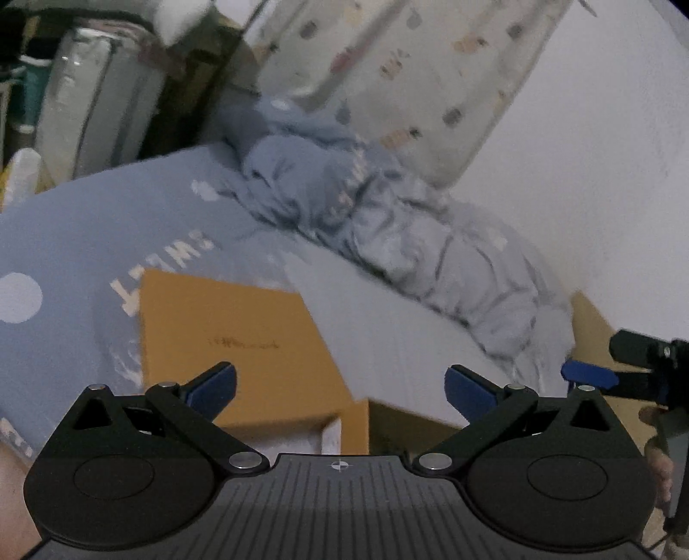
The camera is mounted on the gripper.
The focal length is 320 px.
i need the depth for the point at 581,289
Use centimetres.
approximately 145.0 centimetres

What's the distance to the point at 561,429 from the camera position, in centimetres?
approximately 6.1 centimetres

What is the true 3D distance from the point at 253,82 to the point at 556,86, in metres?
approximately 1.389 metres

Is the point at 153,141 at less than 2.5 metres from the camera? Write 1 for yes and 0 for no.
1

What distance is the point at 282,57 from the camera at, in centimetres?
approximately 112.5 centimetres

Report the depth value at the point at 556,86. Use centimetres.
approximately 102.6 centimetres

